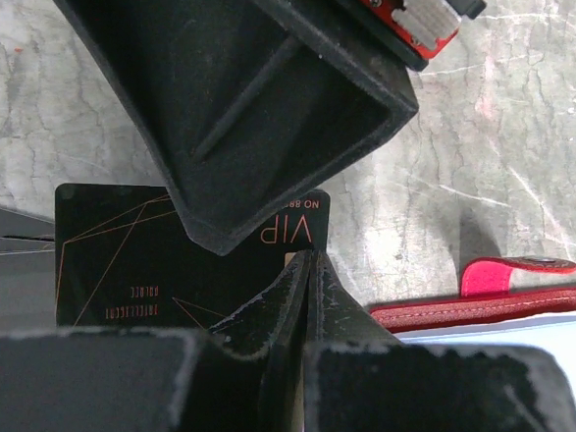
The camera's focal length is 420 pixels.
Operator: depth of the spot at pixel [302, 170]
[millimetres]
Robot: That's 94 mm.
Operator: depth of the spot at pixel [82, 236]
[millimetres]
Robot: That's 143 mm.
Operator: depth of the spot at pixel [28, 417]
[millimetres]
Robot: That's 32 mm.
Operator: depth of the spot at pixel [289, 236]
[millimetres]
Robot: That's 152 mm.
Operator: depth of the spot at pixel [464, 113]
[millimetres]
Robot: That's 157 mm.
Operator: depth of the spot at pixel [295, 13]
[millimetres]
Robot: That's 61 mm.
